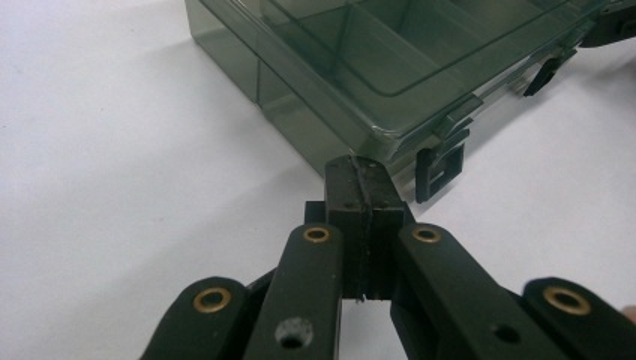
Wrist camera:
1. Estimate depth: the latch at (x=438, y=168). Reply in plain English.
From the lens, the latch at (x=438, y=168) is about 133mm away.
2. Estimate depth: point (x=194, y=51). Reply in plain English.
From the lens, point (x=194, y=51) is about 167mm away.
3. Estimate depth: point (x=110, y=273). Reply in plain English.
From the lens, point (x=110, y=273) is about 103mm away.
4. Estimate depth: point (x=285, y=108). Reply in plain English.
From the lens, point (x=285, y=108) is about 132mm away.
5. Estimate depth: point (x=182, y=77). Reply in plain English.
From the lens, point (x=182, y=77) is about 156mm away.
